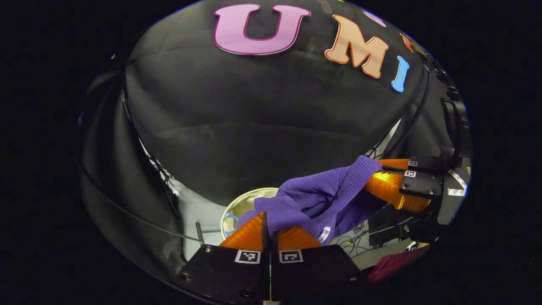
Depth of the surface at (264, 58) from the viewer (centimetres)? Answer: Somewhere near 30.8 centimetres.
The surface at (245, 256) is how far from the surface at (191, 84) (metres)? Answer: Straight line: 0.459 metres.
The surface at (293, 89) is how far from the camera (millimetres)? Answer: 392 millimetres, roughly.
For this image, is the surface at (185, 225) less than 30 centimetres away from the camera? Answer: No.
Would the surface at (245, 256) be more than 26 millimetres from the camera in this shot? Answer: Yes.
